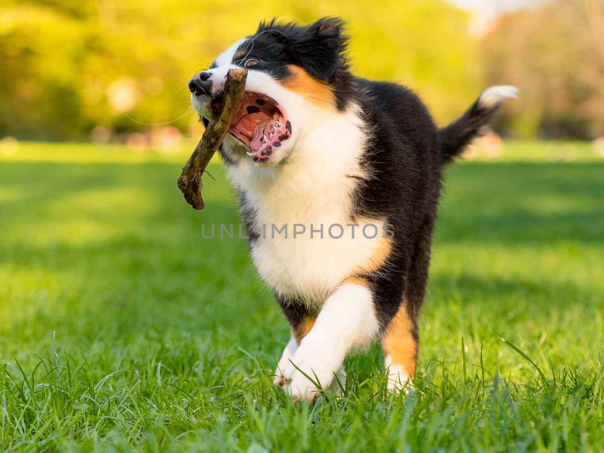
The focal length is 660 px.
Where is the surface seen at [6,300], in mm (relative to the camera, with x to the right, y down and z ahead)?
(-2034, 508, 4547)

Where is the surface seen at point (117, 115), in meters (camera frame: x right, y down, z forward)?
(-9.85, -5.93, 35.41)

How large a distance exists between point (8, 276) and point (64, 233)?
2.31 m

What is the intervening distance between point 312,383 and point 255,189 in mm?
868

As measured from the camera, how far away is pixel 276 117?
251 centimetres

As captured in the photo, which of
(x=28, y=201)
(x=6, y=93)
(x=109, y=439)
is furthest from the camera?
(x=6, y=93)

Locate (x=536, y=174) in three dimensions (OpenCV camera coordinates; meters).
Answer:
(6.08, -1.35, 17.26)

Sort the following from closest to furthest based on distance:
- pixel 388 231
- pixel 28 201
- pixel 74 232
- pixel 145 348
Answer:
pixel 388 231 < pixel 145 348 < pixel 74 232 < pixel 28 201

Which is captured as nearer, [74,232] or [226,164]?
[226,164]

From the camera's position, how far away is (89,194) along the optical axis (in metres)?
11.7

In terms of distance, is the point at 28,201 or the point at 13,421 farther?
the point at 28,201

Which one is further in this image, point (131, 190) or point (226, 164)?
point (131, 190)

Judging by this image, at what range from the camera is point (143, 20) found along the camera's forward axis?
30.6 meters

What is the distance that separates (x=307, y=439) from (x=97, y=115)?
35.8 m

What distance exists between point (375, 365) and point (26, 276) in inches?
140

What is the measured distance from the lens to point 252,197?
274cm

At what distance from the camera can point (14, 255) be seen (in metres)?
6.35

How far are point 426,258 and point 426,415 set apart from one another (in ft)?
4.34

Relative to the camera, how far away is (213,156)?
275 centimetres

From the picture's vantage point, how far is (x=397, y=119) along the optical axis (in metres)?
3.08

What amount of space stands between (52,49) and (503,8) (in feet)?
66.4

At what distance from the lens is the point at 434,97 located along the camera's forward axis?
38598 mm

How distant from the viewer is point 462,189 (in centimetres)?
1342
